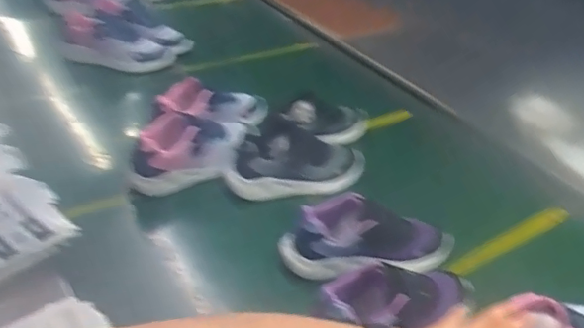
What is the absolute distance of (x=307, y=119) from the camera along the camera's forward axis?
921 mm

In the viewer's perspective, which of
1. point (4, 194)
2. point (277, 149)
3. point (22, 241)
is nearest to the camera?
point (22, 241)

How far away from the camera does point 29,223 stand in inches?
26.52

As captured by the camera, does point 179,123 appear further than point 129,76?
No

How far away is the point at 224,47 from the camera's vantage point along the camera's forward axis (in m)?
1.483

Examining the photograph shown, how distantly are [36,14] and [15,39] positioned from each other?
13.4 cm

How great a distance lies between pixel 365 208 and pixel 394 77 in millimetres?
669

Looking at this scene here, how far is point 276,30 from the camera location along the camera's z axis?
56.75 inches

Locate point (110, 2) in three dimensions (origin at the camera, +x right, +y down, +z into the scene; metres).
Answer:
(-0.415, -0.370, 1.257)

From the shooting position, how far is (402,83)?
1.300 m

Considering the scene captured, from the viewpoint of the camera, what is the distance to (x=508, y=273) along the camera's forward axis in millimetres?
769

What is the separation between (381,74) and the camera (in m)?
1.326

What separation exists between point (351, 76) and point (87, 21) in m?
0.595

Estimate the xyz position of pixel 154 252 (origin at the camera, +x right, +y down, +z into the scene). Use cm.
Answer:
(-18.2, 11.8, 73.1)

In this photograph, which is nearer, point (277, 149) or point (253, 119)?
point (277, 149)

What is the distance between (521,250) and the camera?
804mm

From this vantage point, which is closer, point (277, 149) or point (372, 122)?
point (277, 149)

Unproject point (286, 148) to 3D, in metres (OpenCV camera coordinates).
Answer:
(-0.008, -0.023, 0.834)

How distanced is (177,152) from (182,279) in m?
0.186

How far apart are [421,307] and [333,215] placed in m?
0.163

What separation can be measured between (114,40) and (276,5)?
552 mm

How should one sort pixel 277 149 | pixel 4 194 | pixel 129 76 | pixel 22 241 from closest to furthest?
pixel 22 241 → pixel 4 194 → pixel 277 149 → pixel 129 76

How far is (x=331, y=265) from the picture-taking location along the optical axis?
709mm
